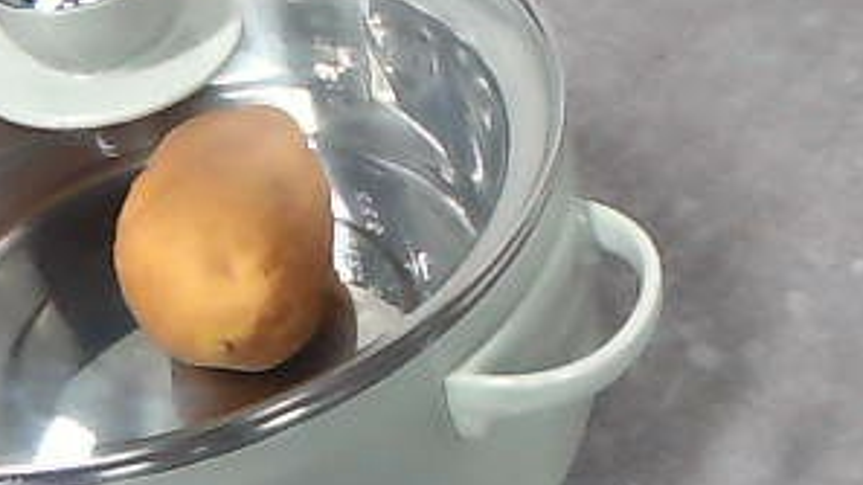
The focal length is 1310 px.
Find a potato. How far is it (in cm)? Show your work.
Pixel: (225, 222)
Edge pixels: (222, 111), (222, 367)
Apparent size = 367 − 111 = 256 px
True size ≈ 8.2 cm
Distance from the camera = focal length × true size ÷ apparent size = 1310 × 8.2 ÷ 256 = 42.0 cm
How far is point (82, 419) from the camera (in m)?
0.436
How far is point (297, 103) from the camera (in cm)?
45.3
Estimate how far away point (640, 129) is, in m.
0.565
